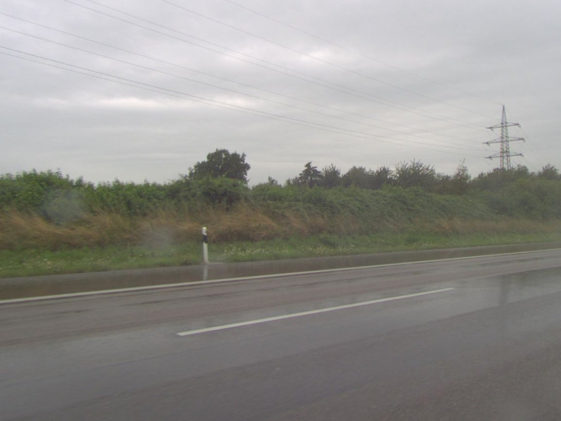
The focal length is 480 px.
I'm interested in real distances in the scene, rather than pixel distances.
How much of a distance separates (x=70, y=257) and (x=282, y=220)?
10.1m

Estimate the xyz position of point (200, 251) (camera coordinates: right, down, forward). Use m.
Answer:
(-2.83, 1.41, 17.27)

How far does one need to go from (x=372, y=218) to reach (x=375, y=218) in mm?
523

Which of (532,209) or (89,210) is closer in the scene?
(89,210)

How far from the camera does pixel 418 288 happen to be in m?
9.07

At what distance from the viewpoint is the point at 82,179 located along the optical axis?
20.4 metres

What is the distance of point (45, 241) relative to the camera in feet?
49.5

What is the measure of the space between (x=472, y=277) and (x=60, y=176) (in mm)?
15404

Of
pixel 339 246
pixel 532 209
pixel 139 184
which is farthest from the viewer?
pixel 532 209

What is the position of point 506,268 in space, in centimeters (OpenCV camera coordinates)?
(602, 148, 1255)

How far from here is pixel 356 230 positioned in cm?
2330

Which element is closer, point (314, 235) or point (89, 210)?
point (89, 210)

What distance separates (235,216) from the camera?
2034cm

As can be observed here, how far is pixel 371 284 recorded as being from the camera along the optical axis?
9.76 metres

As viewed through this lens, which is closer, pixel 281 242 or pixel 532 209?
pixel 281 242

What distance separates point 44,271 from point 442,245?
16.7 m

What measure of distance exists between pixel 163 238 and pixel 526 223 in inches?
1102

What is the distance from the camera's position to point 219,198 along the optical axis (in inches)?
849

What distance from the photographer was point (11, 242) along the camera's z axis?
1457 cm

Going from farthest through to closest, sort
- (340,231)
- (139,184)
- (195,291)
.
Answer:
(340,231) > (139,184) > (195,291)

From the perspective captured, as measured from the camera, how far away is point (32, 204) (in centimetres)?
1666

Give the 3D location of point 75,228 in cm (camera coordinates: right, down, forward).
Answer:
(-680, 56, 1642)

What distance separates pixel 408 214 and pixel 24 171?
19.1 metres
